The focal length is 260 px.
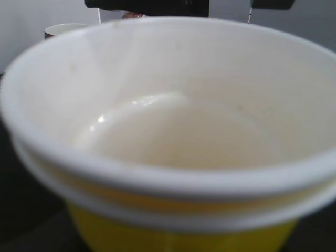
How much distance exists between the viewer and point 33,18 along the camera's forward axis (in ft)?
1.73

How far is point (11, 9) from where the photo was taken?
18.97 inches

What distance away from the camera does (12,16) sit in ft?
1.60

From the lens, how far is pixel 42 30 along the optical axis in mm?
552
